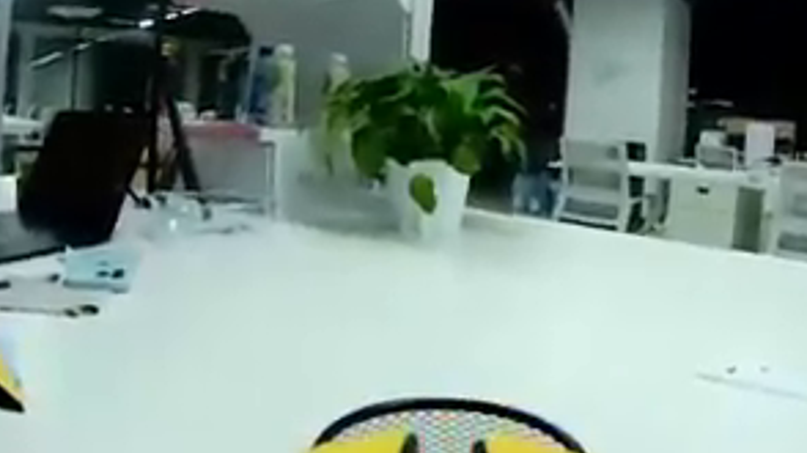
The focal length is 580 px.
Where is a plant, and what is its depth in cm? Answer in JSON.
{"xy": [421, 113], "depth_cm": 92.8}
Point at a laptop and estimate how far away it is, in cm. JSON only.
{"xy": [75, 185], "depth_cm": 79.9}
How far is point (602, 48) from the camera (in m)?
5.588
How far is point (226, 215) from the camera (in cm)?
103.5
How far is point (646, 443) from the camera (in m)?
0.338
